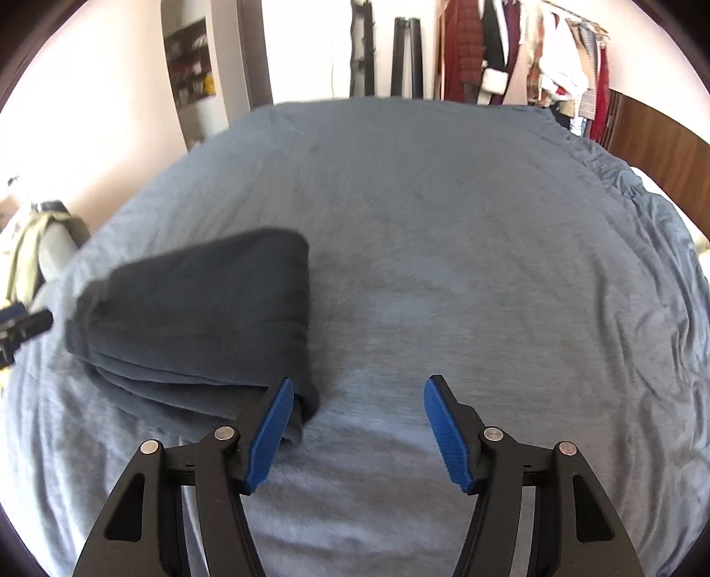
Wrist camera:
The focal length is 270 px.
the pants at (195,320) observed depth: 6.9in.
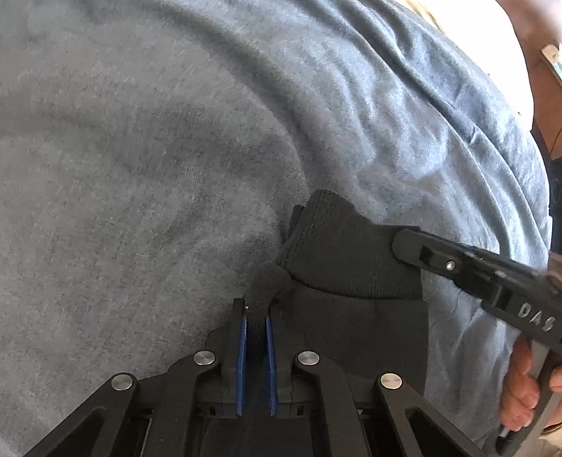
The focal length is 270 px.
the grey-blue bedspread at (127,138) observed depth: 5.0in.
